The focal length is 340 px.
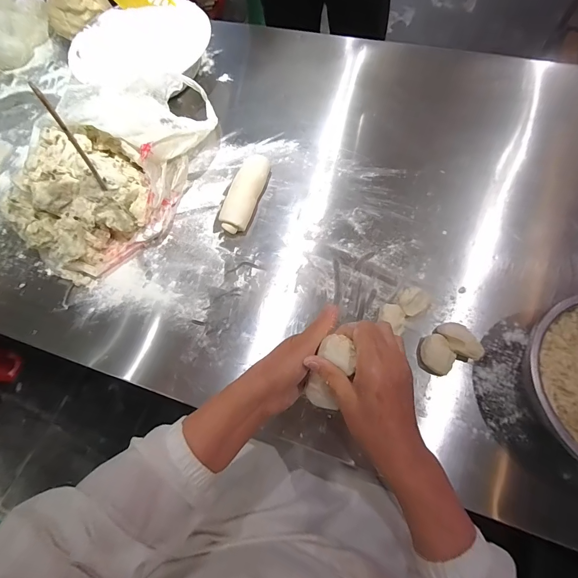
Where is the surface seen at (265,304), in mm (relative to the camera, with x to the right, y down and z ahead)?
(-36, 19, 506)

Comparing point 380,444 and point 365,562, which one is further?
point 365,562

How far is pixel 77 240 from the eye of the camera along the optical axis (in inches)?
19.75

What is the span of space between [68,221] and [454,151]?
1.62m

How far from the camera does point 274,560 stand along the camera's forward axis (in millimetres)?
408

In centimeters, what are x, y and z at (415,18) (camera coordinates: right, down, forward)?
(72.1, -155.6, 179.6)

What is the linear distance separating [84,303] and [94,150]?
0.25m

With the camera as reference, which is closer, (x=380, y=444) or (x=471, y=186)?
(x=380, y=444)

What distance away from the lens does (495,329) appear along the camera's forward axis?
1.604ft

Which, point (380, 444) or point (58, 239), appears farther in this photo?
point (58, 239)

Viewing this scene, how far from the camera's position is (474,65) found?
51.96 inches

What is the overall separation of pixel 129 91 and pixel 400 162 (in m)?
1.49

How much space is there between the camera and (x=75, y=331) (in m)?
0.51

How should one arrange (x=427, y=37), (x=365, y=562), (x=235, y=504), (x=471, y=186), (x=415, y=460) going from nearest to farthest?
(x=415, y=460) < (x=365, y=562) < (x=235, y=504) < (x=471, y=186) < (x=427, y=37)

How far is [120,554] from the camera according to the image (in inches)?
12.28

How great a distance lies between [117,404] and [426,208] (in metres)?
1.21

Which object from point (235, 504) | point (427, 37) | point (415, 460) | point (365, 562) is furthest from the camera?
point (427, 37)

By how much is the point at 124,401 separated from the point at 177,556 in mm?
907

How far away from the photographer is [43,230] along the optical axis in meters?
0.50

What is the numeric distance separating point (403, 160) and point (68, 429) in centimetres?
183.9

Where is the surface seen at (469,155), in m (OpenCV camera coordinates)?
(0.819, -0.618, 1.493)

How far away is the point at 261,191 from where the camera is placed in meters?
0.56

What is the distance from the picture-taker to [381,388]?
314mm
